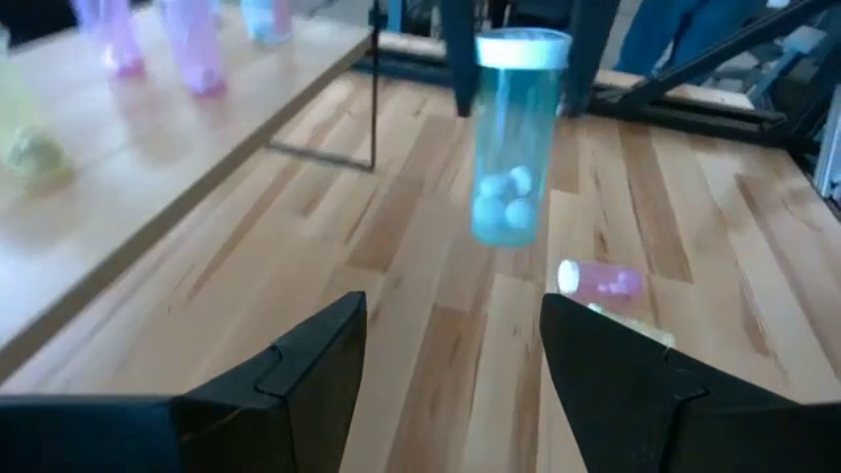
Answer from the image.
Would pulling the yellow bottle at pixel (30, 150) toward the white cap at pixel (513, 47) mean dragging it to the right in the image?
yes
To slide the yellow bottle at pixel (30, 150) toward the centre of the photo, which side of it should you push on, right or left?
left
